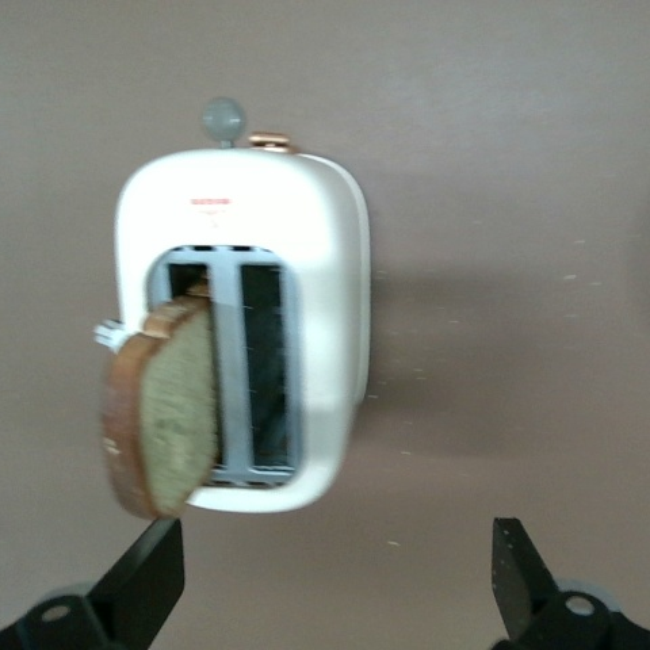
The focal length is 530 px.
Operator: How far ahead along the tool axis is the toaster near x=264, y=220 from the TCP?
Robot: About 12.4 cm
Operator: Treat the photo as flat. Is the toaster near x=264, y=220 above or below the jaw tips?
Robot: Above
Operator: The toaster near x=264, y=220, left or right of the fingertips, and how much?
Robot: 4.7 cm left
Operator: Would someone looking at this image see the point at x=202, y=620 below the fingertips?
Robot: Yes
